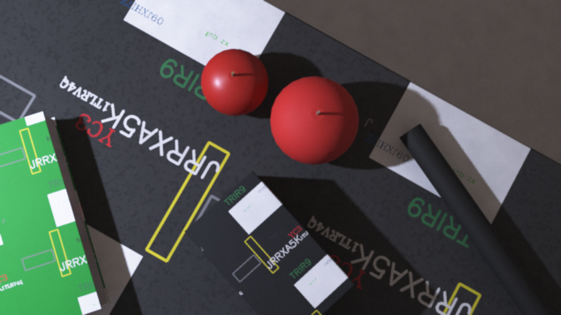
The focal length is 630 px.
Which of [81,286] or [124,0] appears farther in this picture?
[124,0]

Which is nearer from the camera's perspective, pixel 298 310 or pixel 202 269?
pixel 298 310

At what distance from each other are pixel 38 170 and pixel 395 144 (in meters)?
0.344

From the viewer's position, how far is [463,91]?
1.527m

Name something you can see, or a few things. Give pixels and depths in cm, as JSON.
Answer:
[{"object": "box", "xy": [268, 253], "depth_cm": 55.2}]

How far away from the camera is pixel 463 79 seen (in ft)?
5.018

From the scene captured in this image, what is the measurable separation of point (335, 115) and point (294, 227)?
0.345 ft

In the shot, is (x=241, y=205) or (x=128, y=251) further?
(x=128, y=251)

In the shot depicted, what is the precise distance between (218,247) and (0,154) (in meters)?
0.225

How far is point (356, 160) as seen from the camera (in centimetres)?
62.4

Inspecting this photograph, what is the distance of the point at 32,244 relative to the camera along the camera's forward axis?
57.5 cm

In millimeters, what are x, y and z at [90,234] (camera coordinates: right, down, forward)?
(-185, 75, 611)

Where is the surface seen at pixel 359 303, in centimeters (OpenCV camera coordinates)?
(7.7, 14.3, 61.0)

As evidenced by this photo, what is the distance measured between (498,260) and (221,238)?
26.3 centimetres

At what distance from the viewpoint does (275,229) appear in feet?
1.817

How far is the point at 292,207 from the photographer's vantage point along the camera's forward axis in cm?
61.8

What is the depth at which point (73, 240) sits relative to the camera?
22.69 inches

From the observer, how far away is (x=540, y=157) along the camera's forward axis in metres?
0.629
